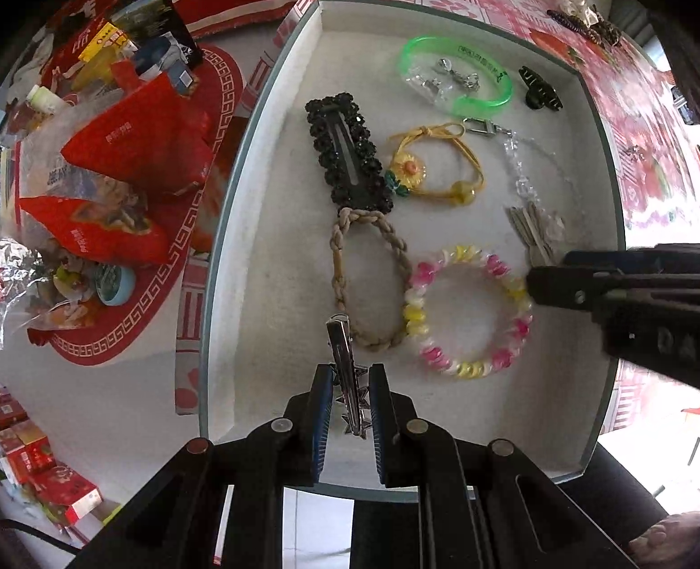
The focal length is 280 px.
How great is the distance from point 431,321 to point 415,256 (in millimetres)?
33

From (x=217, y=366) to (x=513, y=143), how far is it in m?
0.208

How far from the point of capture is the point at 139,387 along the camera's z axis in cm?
36.6

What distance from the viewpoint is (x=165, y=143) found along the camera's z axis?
24.2 cm

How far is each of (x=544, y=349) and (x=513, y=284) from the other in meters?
0.045

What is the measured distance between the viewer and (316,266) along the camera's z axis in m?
0.133

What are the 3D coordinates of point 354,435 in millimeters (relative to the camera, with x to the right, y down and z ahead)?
(2, 77, 127)

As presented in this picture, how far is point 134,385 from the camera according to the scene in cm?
36.5

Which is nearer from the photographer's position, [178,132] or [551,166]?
[551,166]

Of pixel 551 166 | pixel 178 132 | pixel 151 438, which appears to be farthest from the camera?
pixel 151 438

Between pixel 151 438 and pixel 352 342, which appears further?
pixel 151 438

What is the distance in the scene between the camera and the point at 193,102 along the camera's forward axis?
1.208ft

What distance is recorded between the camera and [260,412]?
0.131 meters

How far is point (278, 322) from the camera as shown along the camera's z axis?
133mm

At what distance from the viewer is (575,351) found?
12.8 cm

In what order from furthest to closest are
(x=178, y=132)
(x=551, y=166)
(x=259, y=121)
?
(x=178, y=132) → (x=551, y=166) → (x=259, y=121)

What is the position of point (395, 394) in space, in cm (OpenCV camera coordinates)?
(1.7, 4.0, 9.6)

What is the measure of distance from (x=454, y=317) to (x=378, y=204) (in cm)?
6.6

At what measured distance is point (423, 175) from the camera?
132 millimetres

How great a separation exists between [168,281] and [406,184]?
0.370m

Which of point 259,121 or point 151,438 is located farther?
point 151,438

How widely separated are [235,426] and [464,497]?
12.5 cm

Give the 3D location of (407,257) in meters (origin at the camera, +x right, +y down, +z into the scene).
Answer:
(0.027, -0.013, 0.130)
